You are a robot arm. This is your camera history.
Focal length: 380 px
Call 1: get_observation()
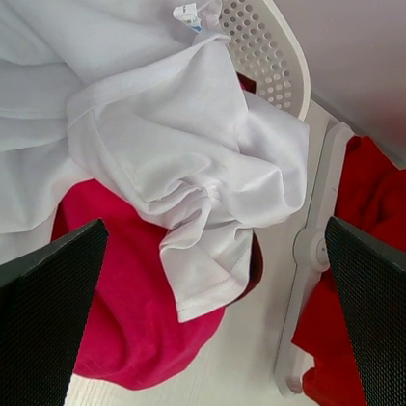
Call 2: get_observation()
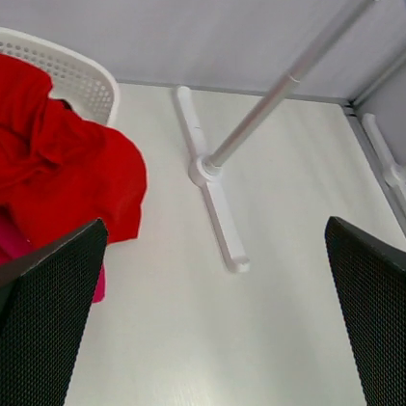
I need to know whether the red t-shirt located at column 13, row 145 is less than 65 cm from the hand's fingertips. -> yes
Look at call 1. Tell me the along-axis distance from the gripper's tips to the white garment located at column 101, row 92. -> 9.7 cm
